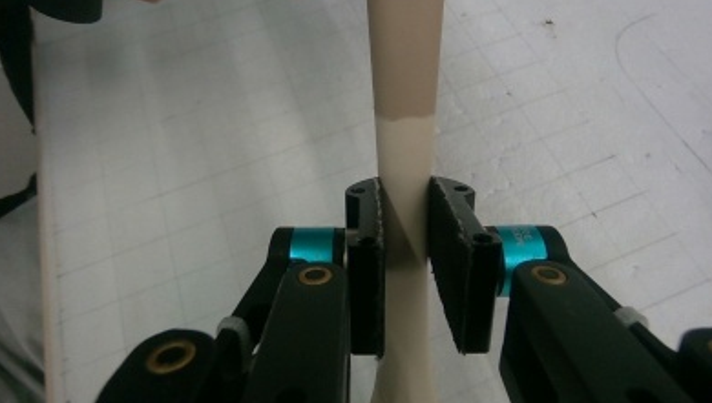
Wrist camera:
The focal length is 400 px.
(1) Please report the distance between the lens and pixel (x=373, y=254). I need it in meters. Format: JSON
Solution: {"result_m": 0.071}
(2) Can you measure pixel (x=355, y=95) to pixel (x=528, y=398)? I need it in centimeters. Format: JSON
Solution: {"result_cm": 15.5}
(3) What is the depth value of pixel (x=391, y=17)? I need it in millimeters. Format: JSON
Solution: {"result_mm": 84}
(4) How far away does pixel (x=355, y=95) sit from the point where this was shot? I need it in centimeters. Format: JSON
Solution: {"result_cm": 19.1}
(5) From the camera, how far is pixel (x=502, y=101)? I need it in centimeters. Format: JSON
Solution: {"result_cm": 18.5}
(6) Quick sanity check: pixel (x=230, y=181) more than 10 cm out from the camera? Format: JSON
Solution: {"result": true}
